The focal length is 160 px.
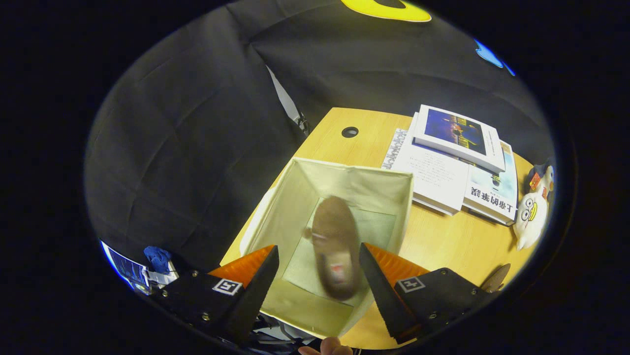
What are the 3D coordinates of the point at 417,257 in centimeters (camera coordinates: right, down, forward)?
(19.6, 17.3, 25.5)

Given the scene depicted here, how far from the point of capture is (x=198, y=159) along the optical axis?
0.553 m

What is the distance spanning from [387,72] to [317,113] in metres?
0.473

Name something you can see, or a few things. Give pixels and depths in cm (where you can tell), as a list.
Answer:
- white plush toy (534, 209)
- open cream fabric storage box (379, 185): 23.3 cm
- brown shoe (335, 246): 30.6 cm

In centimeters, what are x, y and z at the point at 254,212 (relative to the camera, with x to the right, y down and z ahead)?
(-20.3, 9.9, 45.9)

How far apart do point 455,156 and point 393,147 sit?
0.548ft

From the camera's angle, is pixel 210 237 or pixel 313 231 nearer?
pixel 313 231

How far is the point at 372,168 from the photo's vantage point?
8.12 inches

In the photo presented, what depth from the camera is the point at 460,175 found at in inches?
9.28

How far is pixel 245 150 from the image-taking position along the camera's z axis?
719 mm

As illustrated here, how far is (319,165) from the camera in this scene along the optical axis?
0.254 metres

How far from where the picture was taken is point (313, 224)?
35.3cm

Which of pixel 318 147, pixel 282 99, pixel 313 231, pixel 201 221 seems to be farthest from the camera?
pixel 282 99

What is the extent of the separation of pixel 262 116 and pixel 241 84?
0.745 ft

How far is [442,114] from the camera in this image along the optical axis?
0.293 meters

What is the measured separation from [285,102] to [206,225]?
2.909 feet

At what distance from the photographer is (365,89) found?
504mm

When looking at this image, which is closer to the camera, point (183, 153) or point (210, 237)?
point (183, 153)
